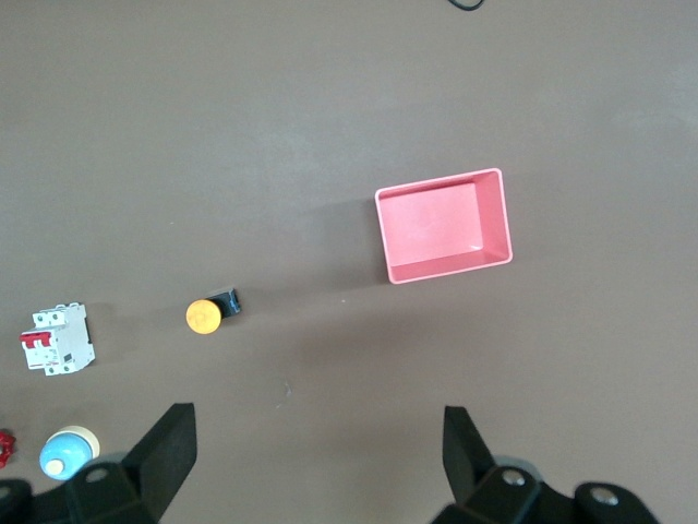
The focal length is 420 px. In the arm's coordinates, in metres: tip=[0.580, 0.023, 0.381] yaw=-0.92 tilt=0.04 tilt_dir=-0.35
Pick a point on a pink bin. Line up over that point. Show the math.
Pink bin: at (444, 226)
Going straight down, the gripper lands at: (331, 281)
Error right in the picture ~ 0.147 m
Error up in the picture ~ 0.071 m
Picture right, in the arm's axes = (cos(yaw), sin(yaw)) = (cos(-0.92), sin(-0.92)) = (0.606, -0.796)
Picture up, in the arm's axes = (-sin(yaw), cos(yaw)) = (0.796, 0.606)
Move = error right * picture right + error up * picture up = 0.147 * (0.606, -0.796) + 0.071 * (0.796, 0.606) = (0.146, -0.074) m
Goal = tip + move = (0.580, 0.023) + (0.146, -0.074) = (0.726, -0.051) m
Length of the move = sqrt(0.146**2 + (-0.074)**2) = 0.164 m
Lined up already (within 0.02 m)? 0.164 >= 0.02, so no
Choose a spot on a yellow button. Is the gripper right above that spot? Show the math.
Yellow button: at (204, 316)
Going straight down, the gripper lands at: (331, 281)
Error right in the picture ~ -0.136 m
Error up in the picture ~ -0.022 m
Picture right, in the arm's axes = (cos(yaw), sin(yaw)) = (cos(-0.92), sin(-0.92)) = (0.606, -0.796)
Picture up, in the arm's axes = (-sin(yaw), cos(yaw)) = (0.796, 0.606)
Move = error right * picture right + error up * picture up = -0.136 * (0.606, -0.796) + (-0.022) * (0.796, 0.606) = (-0.100, 0.095) m
Goal = tip + move = (0.580, 0.023) + (-0.100, 0.095) = (0.480, 0.118) m
Length of the move = sqrt((-0.100)**2 + 0.095**2) = 0.138 m
Lined up (within 0.02 m)? 0.138 >= 0.02, so no
